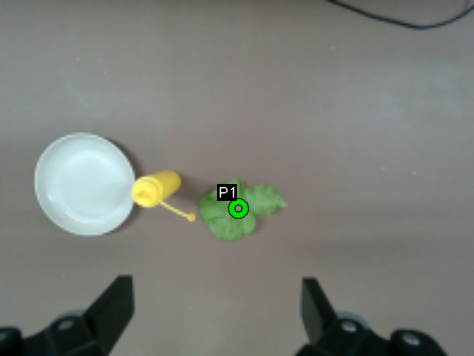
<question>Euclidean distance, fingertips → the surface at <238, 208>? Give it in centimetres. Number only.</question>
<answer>39.7</answer>
